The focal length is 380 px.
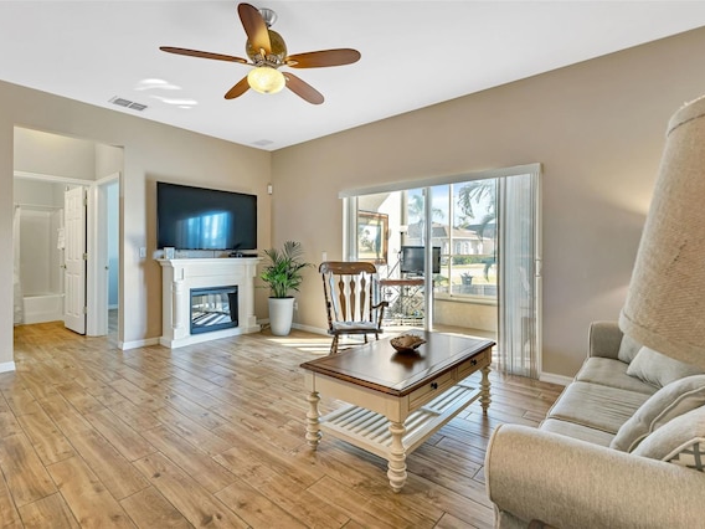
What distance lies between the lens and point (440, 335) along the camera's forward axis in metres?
2.91

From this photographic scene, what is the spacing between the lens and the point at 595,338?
2.61 m

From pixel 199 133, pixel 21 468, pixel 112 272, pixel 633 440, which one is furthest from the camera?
pixel 112 272

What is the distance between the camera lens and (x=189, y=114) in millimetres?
4418

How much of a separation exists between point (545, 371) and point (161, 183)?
4732 mm

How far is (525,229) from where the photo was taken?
3484 millimetres

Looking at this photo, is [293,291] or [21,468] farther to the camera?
[293,291]

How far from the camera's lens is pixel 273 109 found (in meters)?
4.25

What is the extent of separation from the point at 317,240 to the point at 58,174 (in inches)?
136

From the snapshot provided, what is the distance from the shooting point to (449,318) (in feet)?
14.2

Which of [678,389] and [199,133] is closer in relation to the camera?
[678,389]

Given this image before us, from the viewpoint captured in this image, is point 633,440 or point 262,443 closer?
point 633,440

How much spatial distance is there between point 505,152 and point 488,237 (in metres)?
0.85

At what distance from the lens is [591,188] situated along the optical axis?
318 centimetres

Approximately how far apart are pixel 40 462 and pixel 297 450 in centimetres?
142

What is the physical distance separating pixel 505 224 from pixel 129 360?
4098mm

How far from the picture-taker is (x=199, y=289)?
15.9 feet

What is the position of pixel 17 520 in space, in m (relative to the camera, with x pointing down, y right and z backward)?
(1.13, -1.48, -1.66)

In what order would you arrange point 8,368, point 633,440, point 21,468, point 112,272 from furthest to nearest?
1. point 112,272
2. point 8,368
3. point 21,468
4. point 633,440

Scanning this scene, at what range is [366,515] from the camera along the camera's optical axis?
1.70 metres

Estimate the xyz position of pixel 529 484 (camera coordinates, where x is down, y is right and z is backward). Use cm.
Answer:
(57, 46, -97)

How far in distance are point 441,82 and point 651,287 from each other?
3661 millimetres

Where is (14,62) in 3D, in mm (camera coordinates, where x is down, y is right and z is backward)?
(-1732, -2905, -3214)
